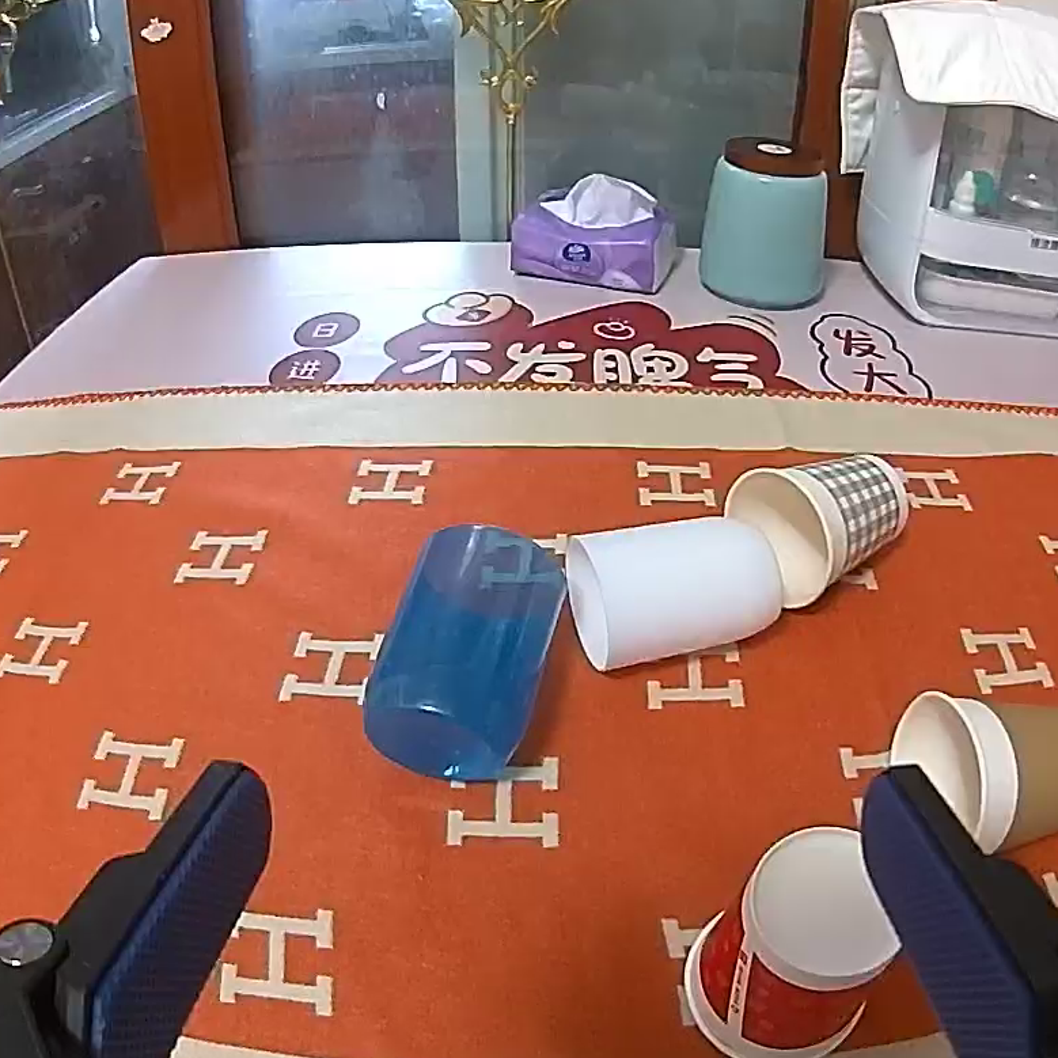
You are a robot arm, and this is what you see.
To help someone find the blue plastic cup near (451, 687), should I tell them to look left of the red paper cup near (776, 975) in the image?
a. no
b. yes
b
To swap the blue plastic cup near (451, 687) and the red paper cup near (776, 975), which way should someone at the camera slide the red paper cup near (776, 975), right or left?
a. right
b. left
b
